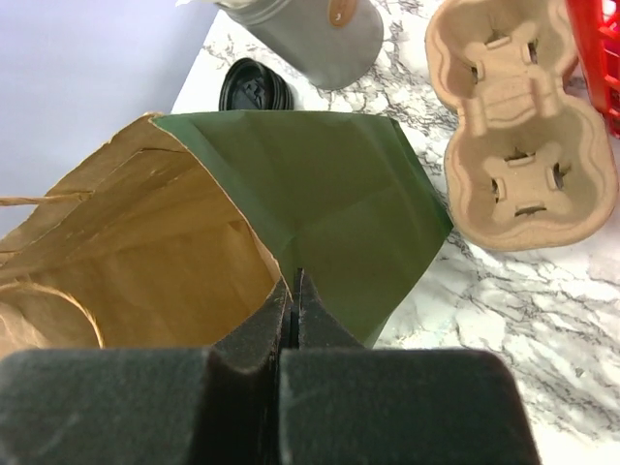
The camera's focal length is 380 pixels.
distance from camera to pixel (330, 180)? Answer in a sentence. Looking through the camera, pixel (330, 180) is about 200 millimetres away.
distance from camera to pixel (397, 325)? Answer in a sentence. Looking through the camera, pixel (397, 325) is about 367 millimetres away.
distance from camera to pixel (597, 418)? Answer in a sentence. Looking through the camera, pixel (597, 418) is about 278 millimetres away.
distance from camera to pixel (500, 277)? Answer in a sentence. Looking through the camera, pixel (500, 277) is about 323 millimetres away.
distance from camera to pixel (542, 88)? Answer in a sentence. Looking through the camera, pixel (542, 88) is about 271 millimetres away.
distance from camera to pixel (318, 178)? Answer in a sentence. Looking through the camera, pixel (318, 178) is about 191 millimetres away.
